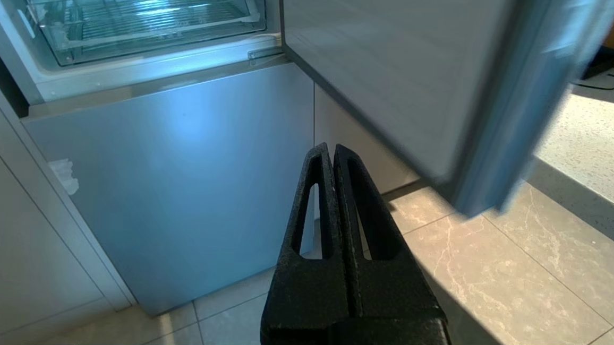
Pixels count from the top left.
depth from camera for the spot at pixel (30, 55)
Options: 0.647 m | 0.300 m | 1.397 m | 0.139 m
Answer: 0.647 m
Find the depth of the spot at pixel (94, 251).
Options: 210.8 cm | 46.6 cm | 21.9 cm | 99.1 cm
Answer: 99.1 cm
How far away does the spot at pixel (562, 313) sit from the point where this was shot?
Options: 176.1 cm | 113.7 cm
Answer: 113.7 cm
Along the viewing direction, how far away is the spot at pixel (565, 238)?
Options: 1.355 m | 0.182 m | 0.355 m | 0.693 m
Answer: 1.355 m
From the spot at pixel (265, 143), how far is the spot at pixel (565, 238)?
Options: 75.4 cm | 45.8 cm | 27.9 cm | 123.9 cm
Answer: 123.9 cm
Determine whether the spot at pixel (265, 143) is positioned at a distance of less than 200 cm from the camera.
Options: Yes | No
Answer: Yes
